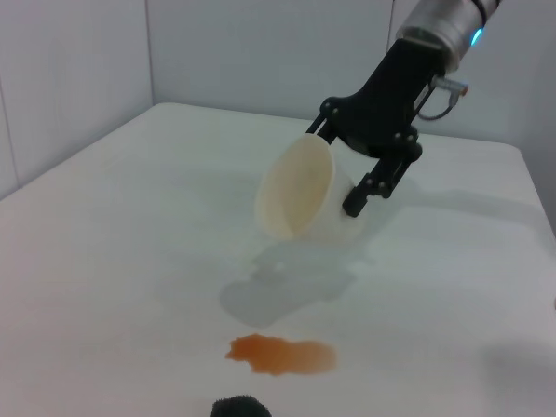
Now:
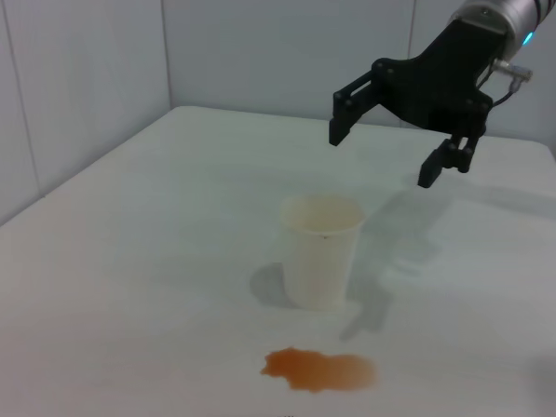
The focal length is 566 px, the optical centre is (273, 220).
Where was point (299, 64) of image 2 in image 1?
[278, 64]
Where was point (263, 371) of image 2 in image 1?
[227, 356]
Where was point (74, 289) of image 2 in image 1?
[47, 276]
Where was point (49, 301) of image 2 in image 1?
[23, 287]
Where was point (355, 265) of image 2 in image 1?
[322, 258]
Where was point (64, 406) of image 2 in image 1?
[33, 385]
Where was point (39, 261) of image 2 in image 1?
[14, 249]
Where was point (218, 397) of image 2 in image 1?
[182, 379]
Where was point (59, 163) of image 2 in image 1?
[37, 155]
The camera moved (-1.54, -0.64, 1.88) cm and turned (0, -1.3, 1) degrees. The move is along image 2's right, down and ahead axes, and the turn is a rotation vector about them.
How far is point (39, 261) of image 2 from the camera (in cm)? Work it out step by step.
In image 1: (14, 249)
Lens distortion: small
Corrected for the turn = (14, 249) rotated by (0, 1.3, -1) degrees = (30, 253)
Parallax in x = 30 − 39 = -9 px, too small to triangulate
Estimated depth ≈ 52.2 cm
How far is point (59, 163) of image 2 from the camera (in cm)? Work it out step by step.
In image 1: (37, 155)
Lens distortion: small
Corrected for the turn = (37, 155) rotated by (0, 1.3, -1) degrees = (51, 160)
Parallax in x = 51 − 59 = -8 px, too small to triangulate
Estimated depth ≈ 67.0 cm
